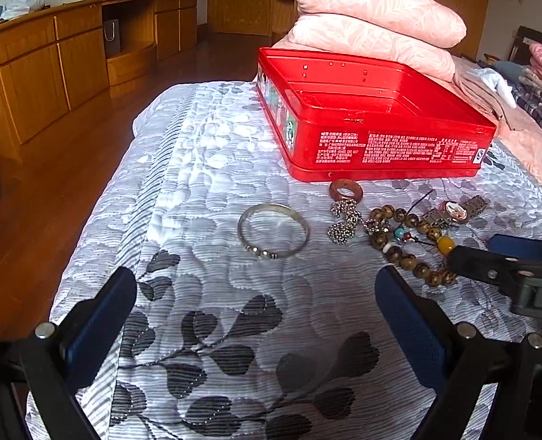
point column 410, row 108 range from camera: 16.3 inches
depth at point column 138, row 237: 7.4 inches
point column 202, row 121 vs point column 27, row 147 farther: Point column 27, row 147
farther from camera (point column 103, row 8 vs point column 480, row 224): Point column 103, row 8
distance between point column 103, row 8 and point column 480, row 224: 86.3 inches
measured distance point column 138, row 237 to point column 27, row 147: 56.6 inches
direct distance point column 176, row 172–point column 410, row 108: 15.0 inches
